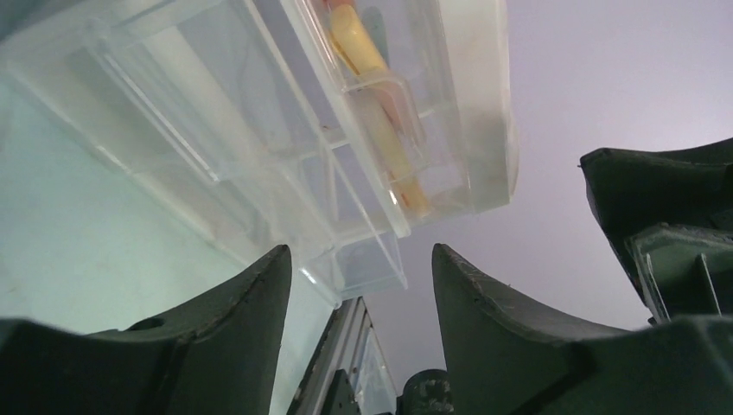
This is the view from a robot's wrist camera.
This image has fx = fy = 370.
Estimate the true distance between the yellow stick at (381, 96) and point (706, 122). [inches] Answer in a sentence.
The real-world distance between the yellow stick at (381, 96) and point (706, 122) is approximately 22.5 inches.

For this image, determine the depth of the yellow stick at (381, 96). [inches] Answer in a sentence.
Along the camera's viewing axis, the yellow stick at (381, 96) is 8.7 inches out.

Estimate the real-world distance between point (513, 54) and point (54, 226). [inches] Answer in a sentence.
Point (54, 226) lies at a distance from point (513, 54) of about 23.0 inches.

